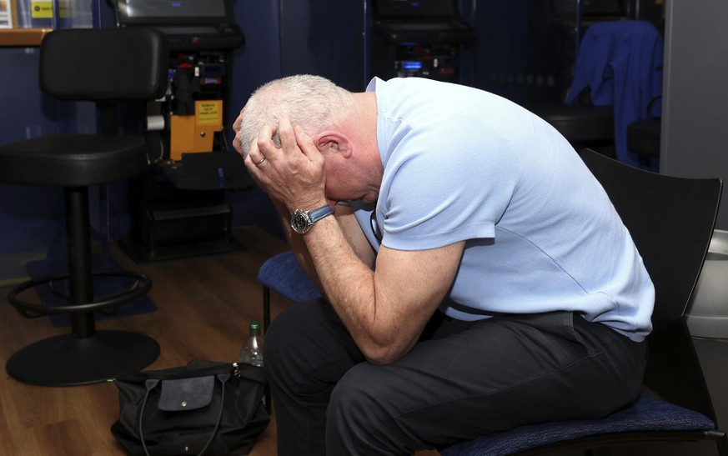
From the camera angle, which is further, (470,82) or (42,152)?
(470,82)

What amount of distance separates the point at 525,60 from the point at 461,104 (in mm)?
3472

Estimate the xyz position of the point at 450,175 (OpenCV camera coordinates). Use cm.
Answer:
(14, -8, 130)

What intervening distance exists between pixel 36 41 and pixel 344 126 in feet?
7.02

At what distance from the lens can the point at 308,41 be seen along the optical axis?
13.6 ft

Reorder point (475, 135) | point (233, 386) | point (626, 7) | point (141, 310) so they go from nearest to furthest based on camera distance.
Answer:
point (475, 135)
point (233, 386)
point (141, 310)
point (626, 7)

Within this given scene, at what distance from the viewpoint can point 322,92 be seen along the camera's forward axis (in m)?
1.45

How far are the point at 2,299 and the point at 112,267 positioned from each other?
46 cm

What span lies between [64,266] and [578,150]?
2539 mm

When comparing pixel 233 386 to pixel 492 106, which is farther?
pixel 233 386

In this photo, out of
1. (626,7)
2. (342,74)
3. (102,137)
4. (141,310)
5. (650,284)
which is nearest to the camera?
(650,284)

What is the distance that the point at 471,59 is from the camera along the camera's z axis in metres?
4.59

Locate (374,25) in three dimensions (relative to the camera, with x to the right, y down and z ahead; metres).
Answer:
(0.05, -1.01, 4.16)

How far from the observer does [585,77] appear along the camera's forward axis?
13.4 ft

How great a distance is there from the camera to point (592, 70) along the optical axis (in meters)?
4.02

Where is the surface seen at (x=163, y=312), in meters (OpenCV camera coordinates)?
(-0.80, 0.33, 3.31)

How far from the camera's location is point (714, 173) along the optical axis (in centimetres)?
276

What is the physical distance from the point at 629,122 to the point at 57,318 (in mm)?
2581

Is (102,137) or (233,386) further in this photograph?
(102,137)

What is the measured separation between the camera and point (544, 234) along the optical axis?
1417mm

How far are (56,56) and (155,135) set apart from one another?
0.98 metres

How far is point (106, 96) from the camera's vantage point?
9.43 feet

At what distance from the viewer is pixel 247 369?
7.53 feet
